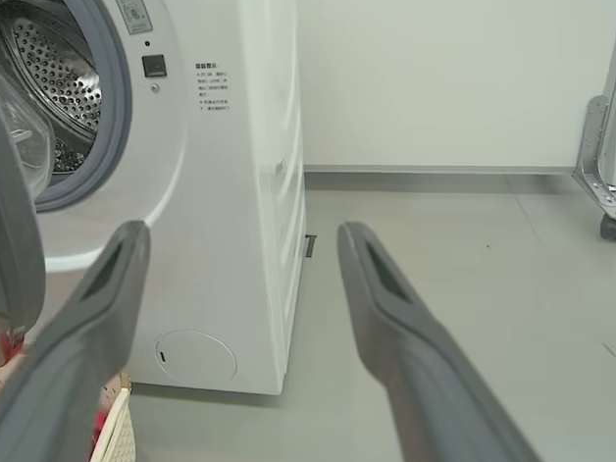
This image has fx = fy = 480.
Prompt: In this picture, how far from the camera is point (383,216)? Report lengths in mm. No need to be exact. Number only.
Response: 1119

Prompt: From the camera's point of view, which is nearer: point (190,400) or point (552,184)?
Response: point (190,400)

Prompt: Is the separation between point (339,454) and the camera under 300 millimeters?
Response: no

